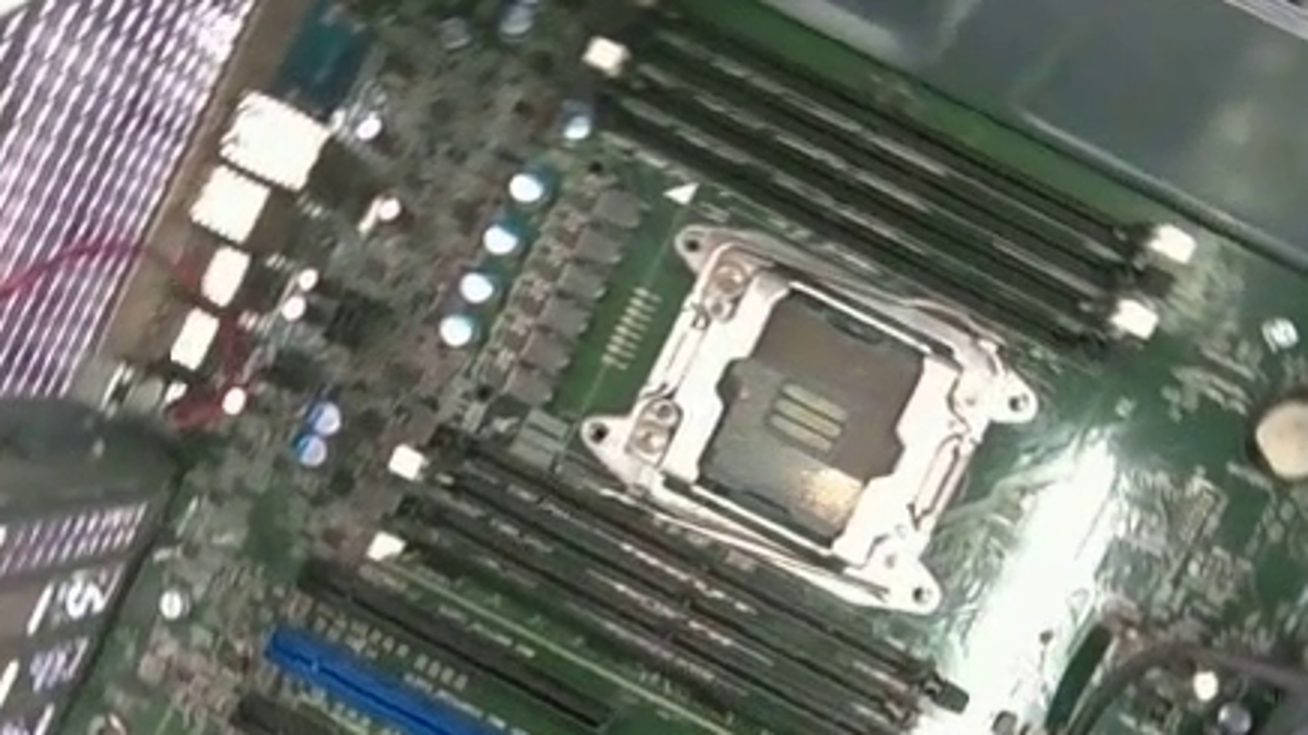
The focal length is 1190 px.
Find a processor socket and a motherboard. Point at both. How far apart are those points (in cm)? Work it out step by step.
Processor socket: pixel (817, 406), depth ≈ 30.8 cm
Motherboard: pixel (715, 430), depth ≈ 30.8 cm
Gap in the image plane ≈ 2.7 cm
Depth gap = 30.8 − 30.8 = 0.0 cm
Straight-line distance = √(gap in the image plane² + depth gap²) = √(2.7² + 0.0²) = 2.7 cm
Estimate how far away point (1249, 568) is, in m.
0.30
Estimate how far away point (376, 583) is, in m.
0.32
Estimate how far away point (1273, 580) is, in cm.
30.5
